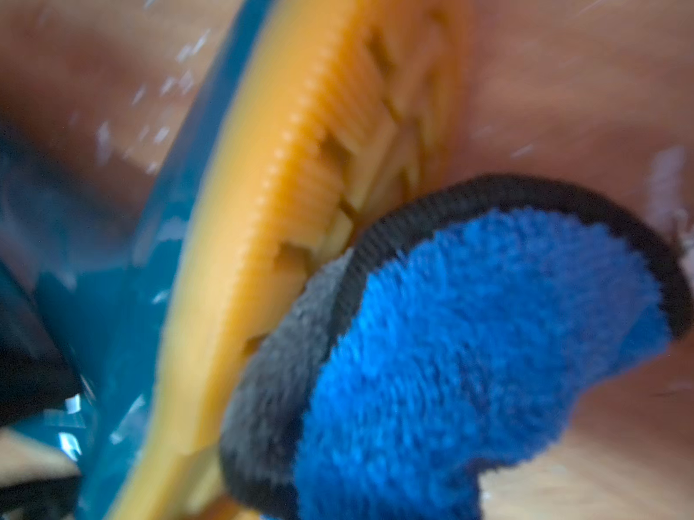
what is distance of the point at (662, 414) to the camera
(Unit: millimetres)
about 102 millimetres
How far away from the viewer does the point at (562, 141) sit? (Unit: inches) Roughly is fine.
about 4 inches
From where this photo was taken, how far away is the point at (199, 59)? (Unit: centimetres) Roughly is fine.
about 15 centimetres
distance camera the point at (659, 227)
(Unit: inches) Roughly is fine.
about 4 inches
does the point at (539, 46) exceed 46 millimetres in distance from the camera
yes
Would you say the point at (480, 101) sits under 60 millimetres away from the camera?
no
